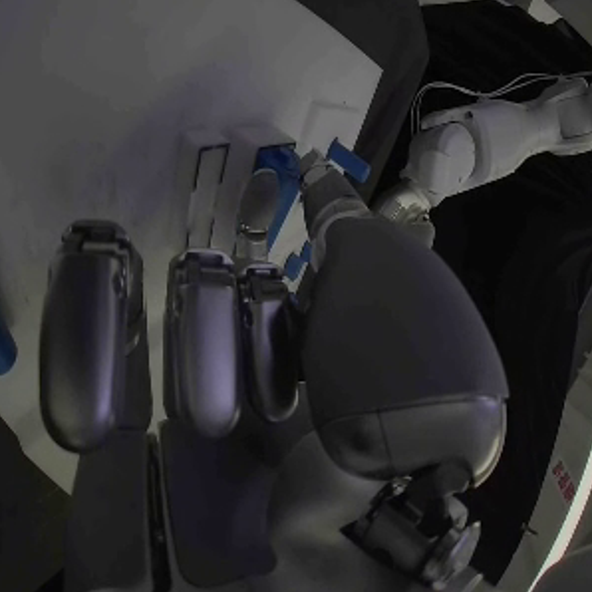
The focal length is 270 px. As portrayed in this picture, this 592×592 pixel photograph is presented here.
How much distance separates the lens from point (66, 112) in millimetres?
56

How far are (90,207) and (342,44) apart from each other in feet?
0.644

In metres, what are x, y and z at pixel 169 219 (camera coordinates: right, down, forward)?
(-0.064, -0.029, 0.123)

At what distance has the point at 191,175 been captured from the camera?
11.1 cm

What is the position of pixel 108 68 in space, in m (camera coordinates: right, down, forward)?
(-0.062, -0.056, 0.060)

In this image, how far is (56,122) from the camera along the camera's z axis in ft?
0.181

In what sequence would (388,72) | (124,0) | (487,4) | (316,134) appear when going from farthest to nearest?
(487,4)
(388,72)
(316,134)
(124,0)

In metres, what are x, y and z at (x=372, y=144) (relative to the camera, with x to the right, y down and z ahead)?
(0.135, -0.208, 0.421)

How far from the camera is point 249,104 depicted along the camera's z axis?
12.6cm

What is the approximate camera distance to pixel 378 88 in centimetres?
30.0

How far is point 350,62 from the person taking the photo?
19.4 cm

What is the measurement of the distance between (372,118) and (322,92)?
0.203 metres

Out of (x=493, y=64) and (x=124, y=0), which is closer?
(x=124, y=0)

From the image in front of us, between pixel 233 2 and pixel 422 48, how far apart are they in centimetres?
50.8

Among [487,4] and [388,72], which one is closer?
[388,72]

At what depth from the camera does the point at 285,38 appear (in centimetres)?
11.8

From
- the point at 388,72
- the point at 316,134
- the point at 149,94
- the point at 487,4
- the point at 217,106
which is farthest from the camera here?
the point at 487,4

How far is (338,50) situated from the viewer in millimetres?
168

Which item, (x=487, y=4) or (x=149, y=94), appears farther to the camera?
(x=487, y=4)

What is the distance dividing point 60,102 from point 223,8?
7.1 centimetres

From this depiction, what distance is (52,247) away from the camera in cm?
7.5

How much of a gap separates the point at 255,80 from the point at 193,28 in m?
0.048

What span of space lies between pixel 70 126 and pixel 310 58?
0.147 meters
